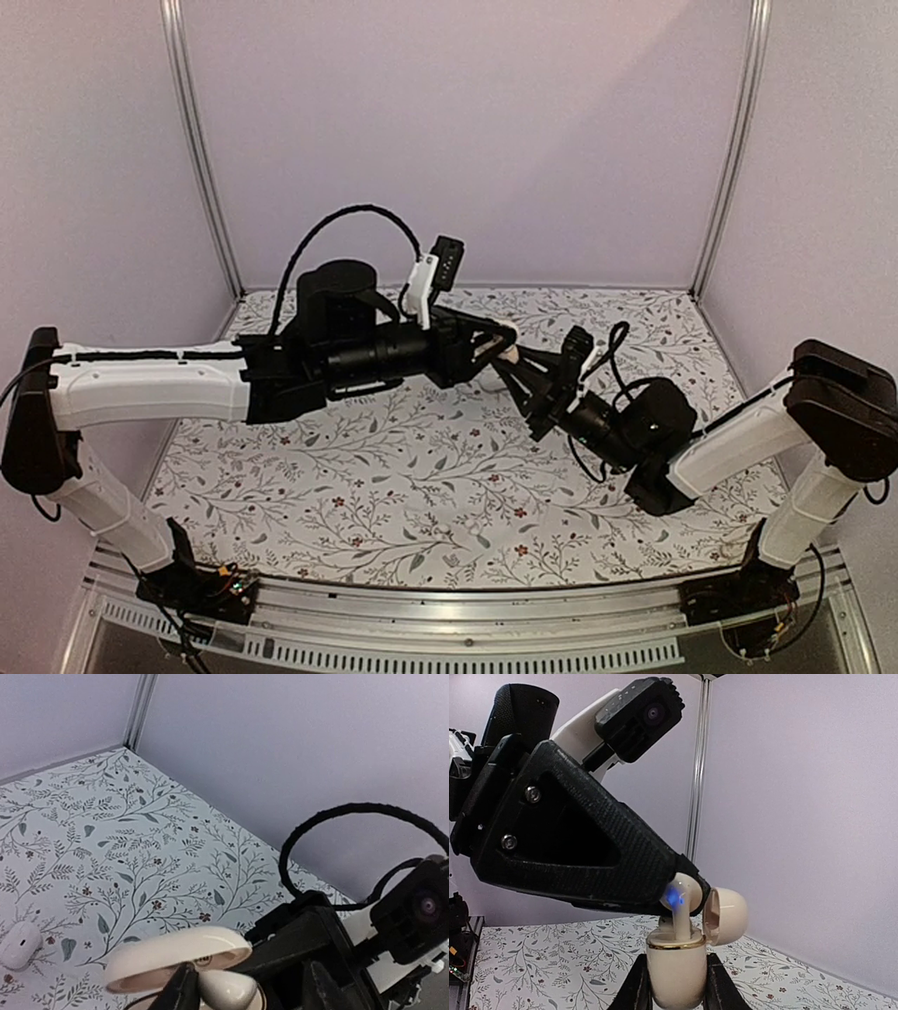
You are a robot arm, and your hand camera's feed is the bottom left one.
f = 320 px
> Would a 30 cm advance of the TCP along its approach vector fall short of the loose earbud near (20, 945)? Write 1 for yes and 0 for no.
0
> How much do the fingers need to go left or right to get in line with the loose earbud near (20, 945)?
26.6 cm to the left
